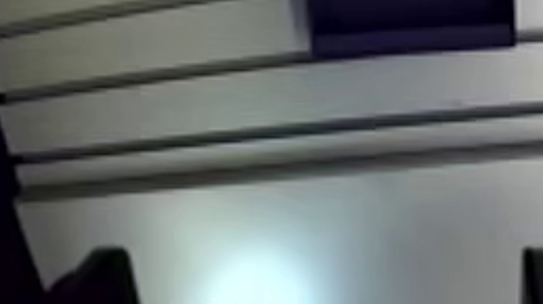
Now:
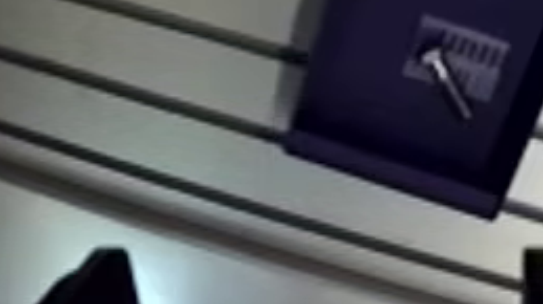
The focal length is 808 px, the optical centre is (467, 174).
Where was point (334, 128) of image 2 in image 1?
[351, 25]
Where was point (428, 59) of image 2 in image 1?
out of view
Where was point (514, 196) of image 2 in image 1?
[523, 26]
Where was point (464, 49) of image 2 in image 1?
out of view
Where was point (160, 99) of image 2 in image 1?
[203, 68]
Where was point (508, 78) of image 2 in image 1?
out of view
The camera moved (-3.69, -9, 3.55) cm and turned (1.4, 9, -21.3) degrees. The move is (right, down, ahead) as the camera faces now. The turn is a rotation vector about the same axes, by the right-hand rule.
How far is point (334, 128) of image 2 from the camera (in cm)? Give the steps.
In image 1: (351, 25)
Lens distortion: small
With the camera's turn undone = (351, 25) rotated by (-1.4, -9, 21.3) degrees = (282, -16)
Shift in y = -16 − 128 = -144 px
Pixels from centre = -16 − 174 = -190 px
Depth = (focal length × move down − pixels from centre × move ahead) ÷ shift = (808 × (-9) − (-190) × 3.55) ÷ (-144) = (-7272 − (-674.5)) ÷ (-144) = -6597.5 ÷ (-144) = 45.8 cm
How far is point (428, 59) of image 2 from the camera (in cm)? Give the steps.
In image 1: out of view, so can't triangulate
Estimated depth ≈ 42.1 cm
